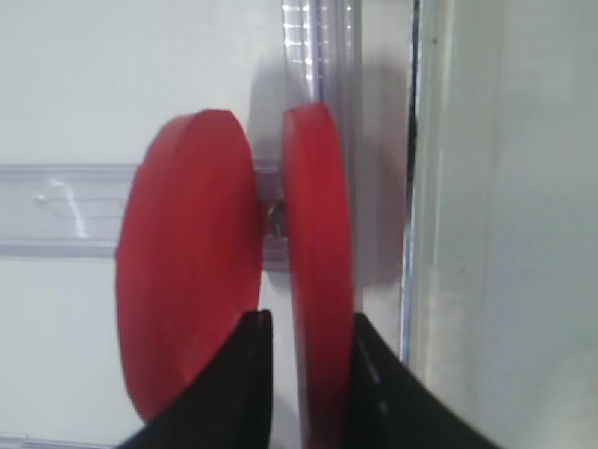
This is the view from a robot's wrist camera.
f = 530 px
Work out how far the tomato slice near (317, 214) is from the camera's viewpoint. Roughly 9.2 cm.
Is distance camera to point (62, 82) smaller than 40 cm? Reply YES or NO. YES
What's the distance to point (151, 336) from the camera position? The camera is 10.0 cm from point (151, 336).
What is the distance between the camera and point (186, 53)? It's 16.0 cm away.
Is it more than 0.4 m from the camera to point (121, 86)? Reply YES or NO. NO
